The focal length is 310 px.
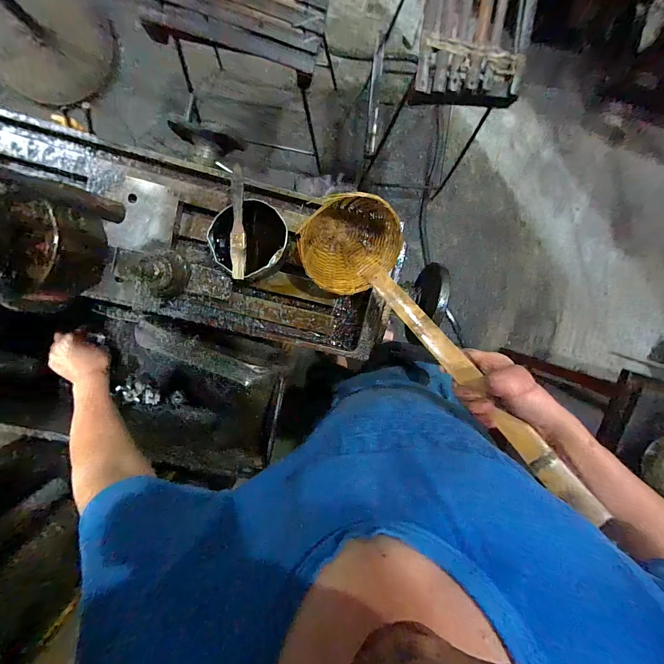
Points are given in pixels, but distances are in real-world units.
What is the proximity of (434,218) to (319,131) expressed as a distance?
62.9 centimetres

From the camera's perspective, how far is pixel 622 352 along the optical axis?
144.0 cm

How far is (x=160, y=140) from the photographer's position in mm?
1072

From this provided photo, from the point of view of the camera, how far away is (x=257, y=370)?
49.4cm

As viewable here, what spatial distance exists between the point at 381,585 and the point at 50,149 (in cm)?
67.1

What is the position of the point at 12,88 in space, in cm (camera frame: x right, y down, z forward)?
(-127.2, -97.5, 120.1)

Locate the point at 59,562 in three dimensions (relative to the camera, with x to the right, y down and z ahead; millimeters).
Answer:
(-269, 226, 315)

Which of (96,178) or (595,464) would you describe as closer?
(595,464)

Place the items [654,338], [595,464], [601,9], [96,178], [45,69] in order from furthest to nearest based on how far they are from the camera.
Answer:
[654,338], [45,69], [601,9], [96,178], [595,464]

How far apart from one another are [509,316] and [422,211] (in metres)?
0.631

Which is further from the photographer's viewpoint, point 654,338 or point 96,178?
point 654,338

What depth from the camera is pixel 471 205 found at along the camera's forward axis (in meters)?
1.328

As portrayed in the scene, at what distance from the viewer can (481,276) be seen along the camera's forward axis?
138.8cm

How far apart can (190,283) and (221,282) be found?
0.044 meters

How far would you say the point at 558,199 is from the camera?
1.342m

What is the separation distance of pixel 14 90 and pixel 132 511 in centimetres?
179.8

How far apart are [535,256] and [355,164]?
955 mm

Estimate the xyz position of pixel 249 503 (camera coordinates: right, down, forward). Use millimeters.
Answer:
(-80, 167, 307)

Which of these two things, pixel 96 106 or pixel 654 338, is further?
pixel 654 338

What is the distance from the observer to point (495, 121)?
4.216ft

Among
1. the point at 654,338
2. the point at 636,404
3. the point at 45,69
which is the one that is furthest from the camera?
the point at 654,338

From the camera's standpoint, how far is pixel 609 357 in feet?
4.719

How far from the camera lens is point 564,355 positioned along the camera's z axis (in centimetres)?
146.7
